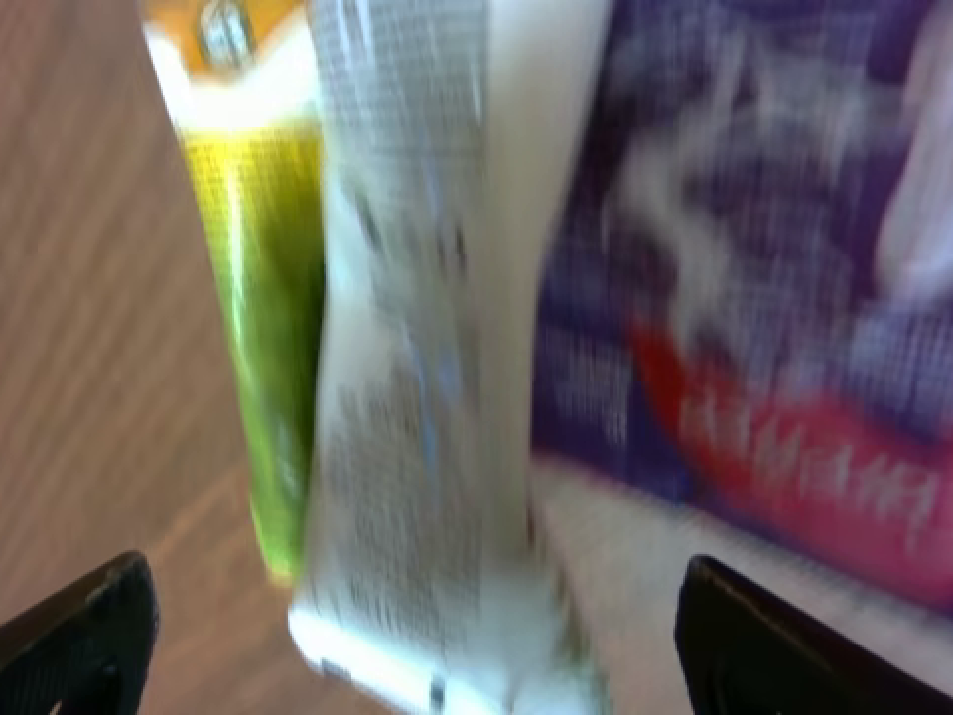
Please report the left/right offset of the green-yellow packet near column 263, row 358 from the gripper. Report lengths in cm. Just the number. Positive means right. -3.1
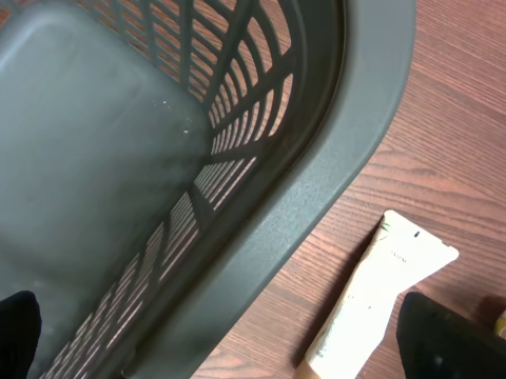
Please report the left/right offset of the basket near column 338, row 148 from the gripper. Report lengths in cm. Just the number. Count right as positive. 3.3
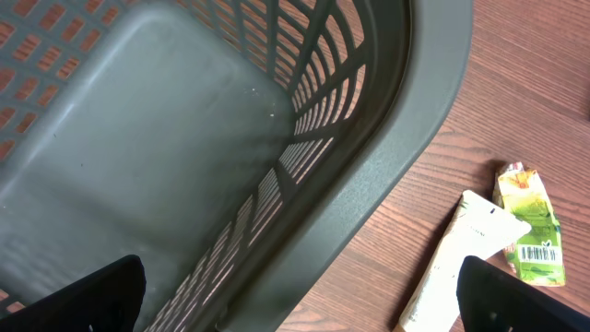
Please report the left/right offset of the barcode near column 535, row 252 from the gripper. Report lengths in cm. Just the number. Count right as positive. 27.8
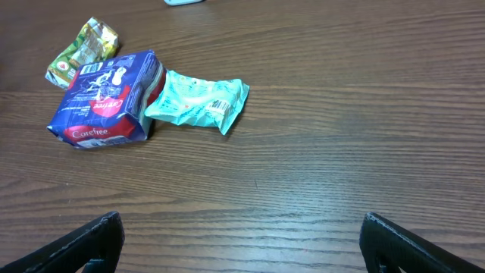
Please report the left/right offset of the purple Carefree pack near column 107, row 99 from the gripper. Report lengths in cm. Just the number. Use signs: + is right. -16.6
